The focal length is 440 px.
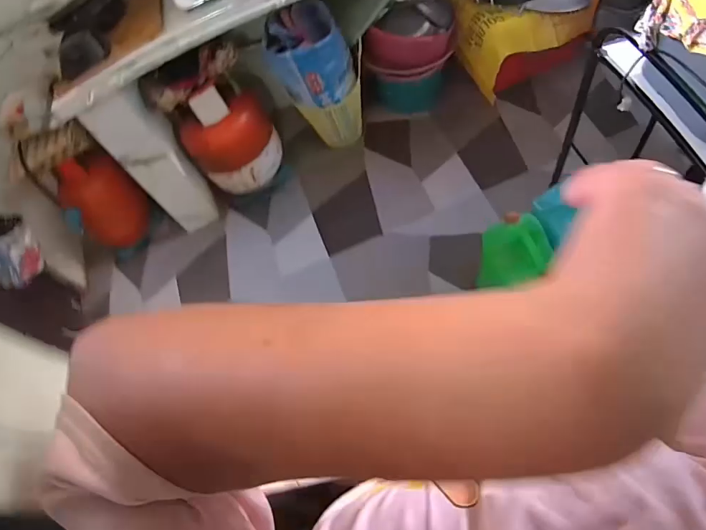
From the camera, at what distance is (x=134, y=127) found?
122.9cm

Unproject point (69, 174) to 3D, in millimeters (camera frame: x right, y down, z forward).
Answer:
(-1006, -309, 1300)

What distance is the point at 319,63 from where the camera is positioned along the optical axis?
4.100ft

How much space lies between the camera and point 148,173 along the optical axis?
1.372 metres

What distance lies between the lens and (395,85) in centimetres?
156.6

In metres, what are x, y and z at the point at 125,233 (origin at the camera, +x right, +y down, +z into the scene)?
(-0.920, -0.120, 1.607)

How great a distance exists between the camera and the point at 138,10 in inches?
40.43

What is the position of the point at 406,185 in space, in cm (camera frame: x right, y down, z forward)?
(19.7, -29.1, 159.6)

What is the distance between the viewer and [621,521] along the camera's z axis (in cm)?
16.8

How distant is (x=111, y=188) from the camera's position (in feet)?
4.657

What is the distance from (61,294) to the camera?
5.706ft

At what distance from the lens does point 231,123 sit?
135.1cm
